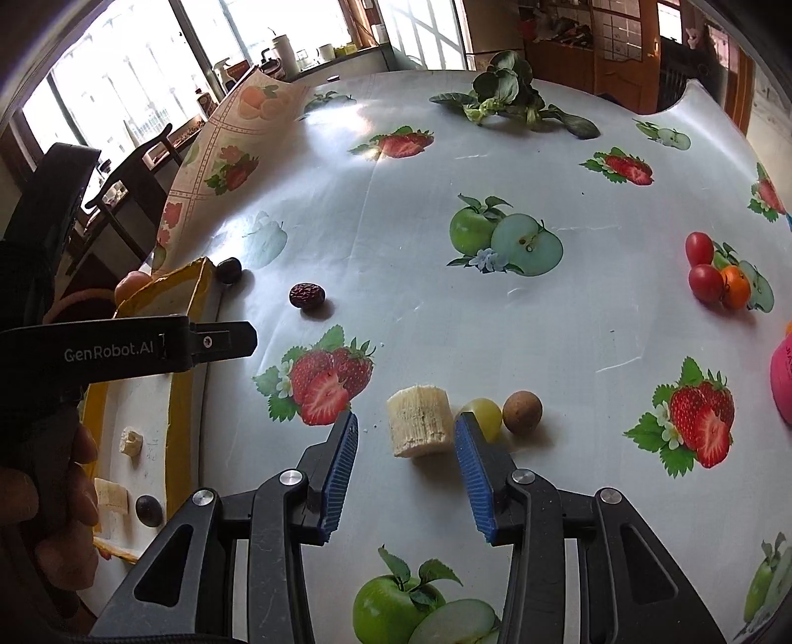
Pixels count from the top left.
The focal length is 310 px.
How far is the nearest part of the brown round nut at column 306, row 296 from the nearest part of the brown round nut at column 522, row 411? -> roughly 15.2 centimeters
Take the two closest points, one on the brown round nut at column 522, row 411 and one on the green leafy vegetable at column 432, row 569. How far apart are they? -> roughly 7.7 centimeters
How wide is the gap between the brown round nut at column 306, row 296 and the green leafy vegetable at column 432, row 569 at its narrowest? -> roughly 18.9 centimeters
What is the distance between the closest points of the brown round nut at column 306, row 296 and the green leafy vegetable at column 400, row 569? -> roughly 17.3 centimeters
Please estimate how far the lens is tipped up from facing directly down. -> roughly 38°
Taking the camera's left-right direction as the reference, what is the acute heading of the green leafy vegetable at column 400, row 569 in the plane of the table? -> roughly 60°
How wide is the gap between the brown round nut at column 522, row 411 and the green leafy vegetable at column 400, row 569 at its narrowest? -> roughly 8.8 centimeters
